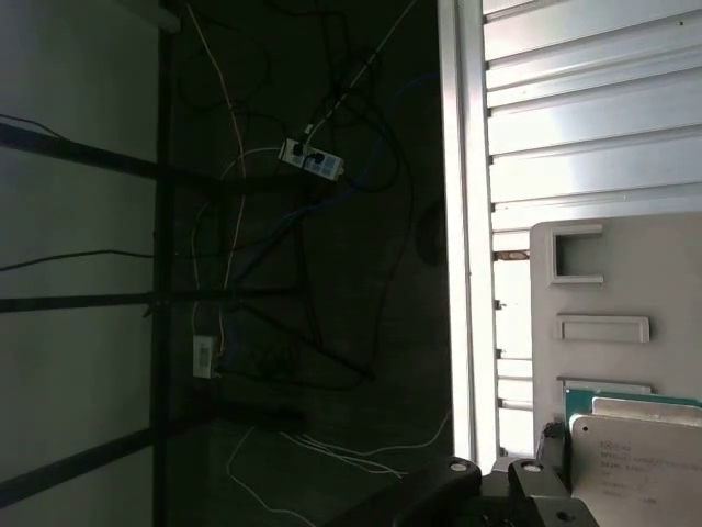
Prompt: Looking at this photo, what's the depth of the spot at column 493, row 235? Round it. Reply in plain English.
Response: The camera is separated from the spot at column 493, row 235 by 33 centimetres.

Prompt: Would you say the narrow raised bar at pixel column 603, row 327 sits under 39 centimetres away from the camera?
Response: Yes

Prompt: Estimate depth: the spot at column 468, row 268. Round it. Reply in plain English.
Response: The spot at column 468, row 268 lies at roughly 33 centimetres from the camera.

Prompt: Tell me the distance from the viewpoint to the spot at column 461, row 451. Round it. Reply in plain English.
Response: From the lens, the spot at column 461, row 451 is about 33 centimetres away.

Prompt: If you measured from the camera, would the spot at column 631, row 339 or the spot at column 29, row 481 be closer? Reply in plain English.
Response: Of the two, the spot at column 631, row 339 and the spot at column 29, row 481, the one nearest the camera is the spot at column 631, row 339.

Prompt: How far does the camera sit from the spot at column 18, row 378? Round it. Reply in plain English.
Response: Relative to the camera, the spot at column 18, row 378 sits at a depth of 107 centimetres.

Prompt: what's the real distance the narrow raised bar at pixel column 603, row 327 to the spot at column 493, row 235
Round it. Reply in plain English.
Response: The narrow raised bar at pixel column 603, row 327 and the spot at column 493, row 235 are 10 centimetres apart.

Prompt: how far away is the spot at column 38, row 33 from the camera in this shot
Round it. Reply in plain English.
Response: The camera is separated from the spot at column 38, row 33 by 113 centimetres.

